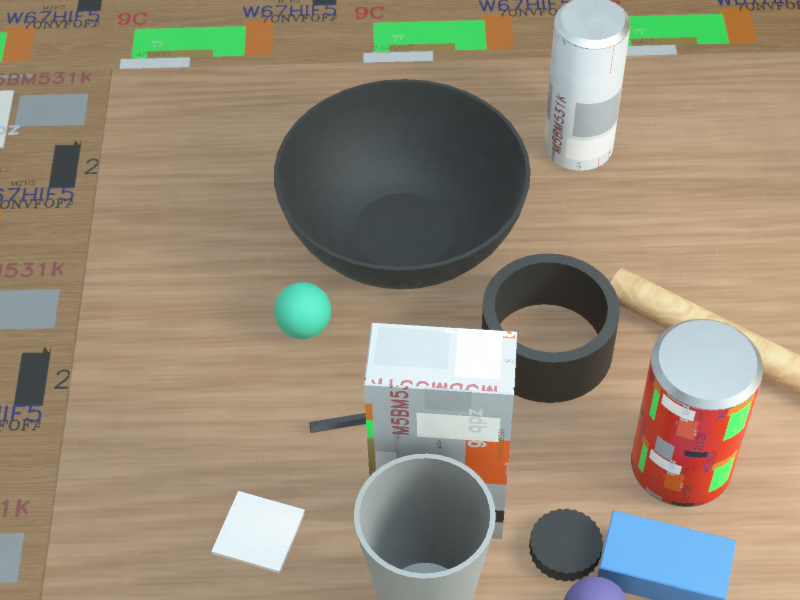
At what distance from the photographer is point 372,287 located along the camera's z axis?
3.573ft

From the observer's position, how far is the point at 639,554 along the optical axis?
0.93 meters

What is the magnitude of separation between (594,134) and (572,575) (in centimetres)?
34.6

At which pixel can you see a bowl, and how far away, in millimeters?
[402,182], 1142 millimeters

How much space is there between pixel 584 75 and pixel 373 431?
0.34 meters

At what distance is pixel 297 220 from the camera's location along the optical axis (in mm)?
1078

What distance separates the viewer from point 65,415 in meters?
1.03

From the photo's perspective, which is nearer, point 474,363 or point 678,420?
point 474,363

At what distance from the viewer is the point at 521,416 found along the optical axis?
1020 millimetres

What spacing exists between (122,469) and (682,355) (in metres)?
0.37

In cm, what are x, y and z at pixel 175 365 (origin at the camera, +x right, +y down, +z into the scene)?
(-15.6, 4.5, 105.0)

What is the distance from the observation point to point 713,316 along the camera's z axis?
1.04 metres

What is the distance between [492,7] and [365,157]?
1182 mm

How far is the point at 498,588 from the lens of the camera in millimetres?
943

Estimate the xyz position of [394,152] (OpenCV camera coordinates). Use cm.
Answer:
(-0.4, -11.1, 114.2)

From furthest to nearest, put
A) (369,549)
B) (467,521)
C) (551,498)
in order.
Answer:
(551,498), (467,521), (369,549)

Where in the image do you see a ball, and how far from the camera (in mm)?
(302, 310), 1032 mm

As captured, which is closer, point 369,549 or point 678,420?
point 369,549

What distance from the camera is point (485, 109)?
1103mm
